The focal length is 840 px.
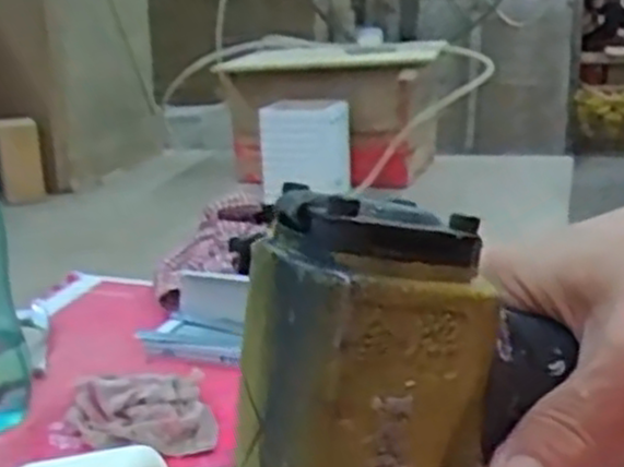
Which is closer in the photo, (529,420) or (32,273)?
(529,420)

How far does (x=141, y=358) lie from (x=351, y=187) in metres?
0.62

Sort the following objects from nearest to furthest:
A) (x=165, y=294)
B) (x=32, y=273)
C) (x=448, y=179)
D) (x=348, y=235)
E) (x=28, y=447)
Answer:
1. (x=348, y=235)
2. (x=28, y=447)
3. (x=165, y=294)
4. (x=32, y=273)
5. (x=448, y=179)

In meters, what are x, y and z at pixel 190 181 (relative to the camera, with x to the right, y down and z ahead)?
(-0.209, -0.089, 1.444)

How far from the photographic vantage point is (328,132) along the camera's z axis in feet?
4.29

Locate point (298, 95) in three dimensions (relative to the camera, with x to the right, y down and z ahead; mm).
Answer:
(-21, -223, 1361)

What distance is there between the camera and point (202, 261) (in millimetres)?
956

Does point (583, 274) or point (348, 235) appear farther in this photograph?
point (583, 274)

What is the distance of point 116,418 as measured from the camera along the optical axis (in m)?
0.65

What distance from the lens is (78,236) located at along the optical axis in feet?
4.16

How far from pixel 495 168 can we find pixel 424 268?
4.239ft

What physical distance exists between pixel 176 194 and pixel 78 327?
21.85 inches

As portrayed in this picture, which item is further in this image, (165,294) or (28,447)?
(165,294)

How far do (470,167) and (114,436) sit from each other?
38.88 inches

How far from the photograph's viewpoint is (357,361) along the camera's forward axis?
0.705 ft

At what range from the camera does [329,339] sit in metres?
0.21

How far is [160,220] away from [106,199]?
120mm

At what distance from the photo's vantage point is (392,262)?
0.717ft

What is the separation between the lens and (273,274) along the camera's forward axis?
230mm

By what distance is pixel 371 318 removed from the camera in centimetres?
21.4

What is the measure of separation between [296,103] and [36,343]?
0.65m

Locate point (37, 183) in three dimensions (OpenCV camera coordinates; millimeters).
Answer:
(-463, -84, 1399)

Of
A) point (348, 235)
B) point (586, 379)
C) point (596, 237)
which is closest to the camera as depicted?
point (348, 235)
